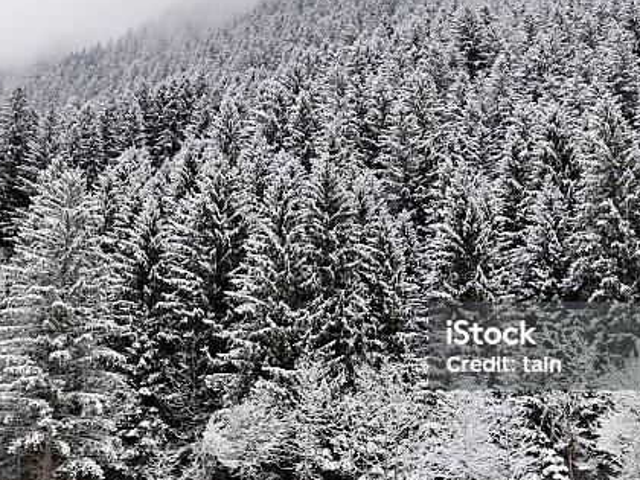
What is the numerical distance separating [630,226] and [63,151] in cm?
5348

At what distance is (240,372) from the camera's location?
35025 millimetres

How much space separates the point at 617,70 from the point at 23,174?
53.0 m

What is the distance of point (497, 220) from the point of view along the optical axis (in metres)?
42.0

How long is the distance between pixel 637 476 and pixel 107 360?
2314 cm

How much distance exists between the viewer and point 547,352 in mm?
35433

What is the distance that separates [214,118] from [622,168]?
4527cm

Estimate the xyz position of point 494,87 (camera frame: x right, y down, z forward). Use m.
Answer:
(15.78, -13.78, 67.41)

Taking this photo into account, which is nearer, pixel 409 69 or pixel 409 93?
pixel 409 93

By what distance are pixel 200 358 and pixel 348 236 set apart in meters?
10.0

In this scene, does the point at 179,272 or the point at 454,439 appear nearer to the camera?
the point at 454,439

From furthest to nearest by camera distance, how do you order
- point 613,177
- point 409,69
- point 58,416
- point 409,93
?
point 409,69 > point 409,93 > point 613,177 > point 58,416

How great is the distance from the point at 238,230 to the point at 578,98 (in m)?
36.0

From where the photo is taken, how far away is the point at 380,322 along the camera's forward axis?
3867 centimetres

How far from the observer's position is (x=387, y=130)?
61985 mm

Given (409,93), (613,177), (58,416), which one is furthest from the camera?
(409,93)

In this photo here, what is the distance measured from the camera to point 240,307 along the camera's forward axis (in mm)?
36197

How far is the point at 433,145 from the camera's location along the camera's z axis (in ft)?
188

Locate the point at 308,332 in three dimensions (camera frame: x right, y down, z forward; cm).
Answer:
(-55, 451, 3632)

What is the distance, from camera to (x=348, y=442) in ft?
110

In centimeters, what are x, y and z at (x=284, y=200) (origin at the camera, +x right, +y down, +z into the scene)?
(-194, -215, 4084)

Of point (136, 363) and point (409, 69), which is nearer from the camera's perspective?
point (136, 363)

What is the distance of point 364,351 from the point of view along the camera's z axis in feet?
120
